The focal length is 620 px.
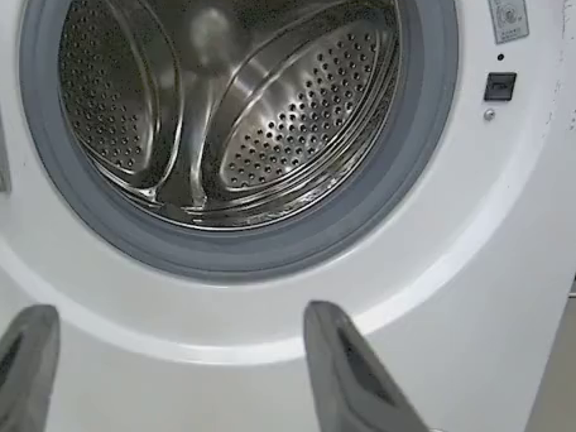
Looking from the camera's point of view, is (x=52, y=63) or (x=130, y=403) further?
(x=130, y=403)

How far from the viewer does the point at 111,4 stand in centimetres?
75.3

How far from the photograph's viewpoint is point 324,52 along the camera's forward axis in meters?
0.84

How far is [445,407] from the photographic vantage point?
625 mm

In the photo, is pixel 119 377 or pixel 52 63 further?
pixel 119 377

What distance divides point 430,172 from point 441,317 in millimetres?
135

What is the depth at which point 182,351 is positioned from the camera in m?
0.56

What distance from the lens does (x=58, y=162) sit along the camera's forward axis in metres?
0.49

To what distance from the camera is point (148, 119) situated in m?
0.84

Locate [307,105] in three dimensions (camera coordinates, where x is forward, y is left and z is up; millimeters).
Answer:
(868, -22, 147)

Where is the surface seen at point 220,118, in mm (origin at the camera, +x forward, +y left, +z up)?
(863, 96, 133)

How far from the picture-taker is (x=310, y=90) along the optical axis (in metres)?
0.86

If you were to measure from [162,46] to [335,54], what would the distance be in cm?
22.6

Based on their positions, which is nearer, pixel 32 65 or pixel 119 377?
pixel 32 65

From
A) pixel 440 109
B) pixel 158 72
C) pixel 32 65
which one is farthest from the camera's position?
pixel 158 72

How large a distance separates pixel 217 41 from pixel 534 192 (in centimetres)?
46.3

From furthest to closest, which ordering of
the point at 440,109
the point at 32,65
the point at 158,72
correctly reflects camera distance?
the point at 158,72 → the point at 440,109 → the point at 32,65

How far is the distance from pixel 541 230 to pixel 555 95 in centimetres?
11.4

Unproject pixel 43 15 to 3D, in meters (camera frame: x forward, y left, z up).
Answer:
(0.449, 0.180, 0.147)

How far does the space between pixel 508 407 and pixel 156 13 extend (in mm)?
612

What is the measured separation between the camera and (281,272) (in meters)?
0.56

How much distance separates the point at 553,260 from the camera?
57.4 cm

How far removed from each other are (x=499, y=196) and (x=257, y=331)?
0.24 meters
